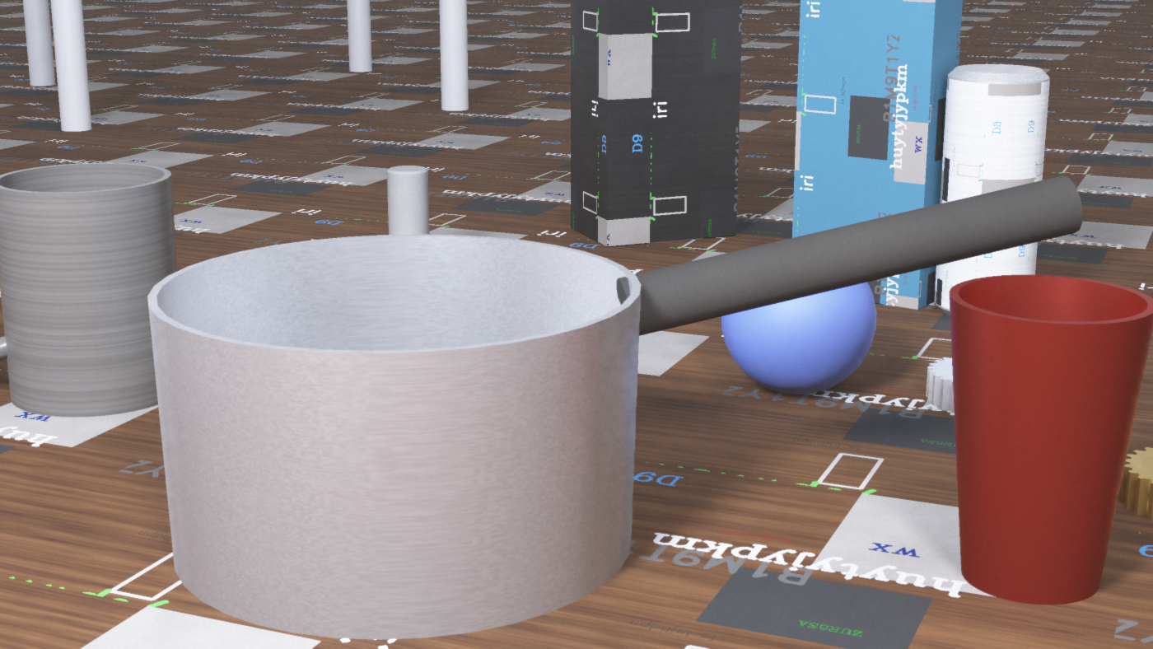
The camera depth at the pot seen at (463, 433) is 503 mm.
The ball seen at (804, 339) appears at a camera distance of 726 mm.
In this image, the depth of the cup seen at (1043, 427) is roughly 521 mm.
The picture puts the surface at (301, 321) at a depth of 645 mm.
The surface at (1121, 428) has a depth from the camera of 528 mm.
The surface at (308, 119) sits 1638 mm from the camera.
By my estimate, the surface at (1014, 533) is 538 mm from the camera.
